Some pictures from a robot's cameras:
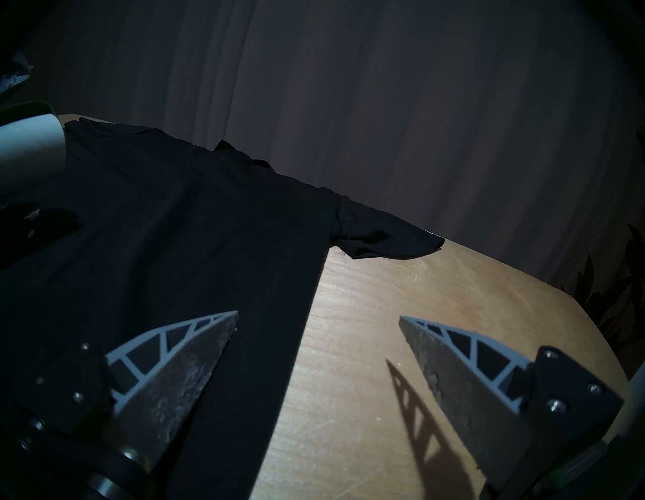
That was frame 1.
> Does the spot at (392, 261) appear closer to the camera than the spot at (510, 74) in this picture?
yes
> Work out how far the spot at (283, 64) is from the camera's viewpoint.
33.7in
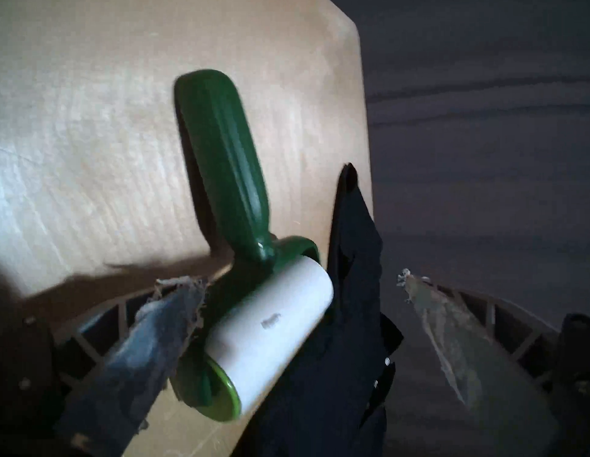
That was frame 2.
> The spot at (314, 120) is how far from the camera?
10.7in
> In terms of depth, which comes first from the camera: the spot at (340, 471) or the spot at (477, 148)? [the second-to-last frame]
the spot at (340, 471)
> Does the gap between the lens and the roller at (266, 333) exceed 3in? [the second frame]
yes
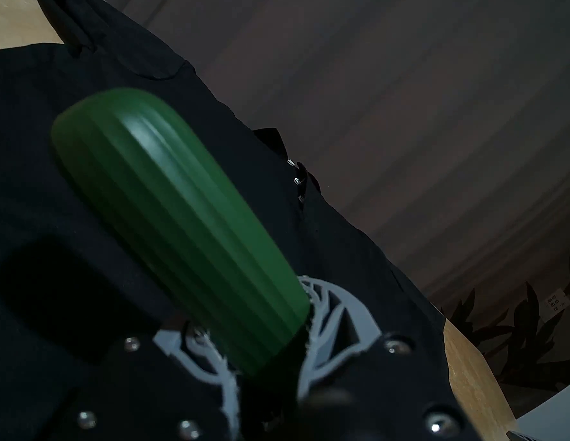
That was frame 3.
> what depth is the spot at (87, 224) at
4.5in
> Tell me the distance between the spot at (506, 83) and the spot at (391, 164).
18.5in
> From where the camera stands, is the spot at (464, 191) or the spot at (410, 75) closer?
the spot at (410, 75)
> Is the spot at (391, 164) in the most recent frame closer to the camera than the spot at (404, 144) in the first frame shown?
no
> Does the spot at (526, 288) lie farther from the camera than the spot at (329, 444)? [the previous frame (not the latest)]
yes
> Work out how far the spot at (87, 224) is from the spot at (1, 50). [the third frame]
4.5in
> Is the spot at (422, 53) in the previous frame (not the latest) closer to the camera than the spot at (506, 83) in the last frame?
yes
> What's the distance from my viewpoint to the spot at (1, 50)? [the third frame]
5.0in
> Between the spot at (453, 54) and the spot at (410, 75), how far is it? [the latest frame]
5.9in
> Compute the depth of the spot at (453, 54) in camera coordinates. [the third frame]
35.3in
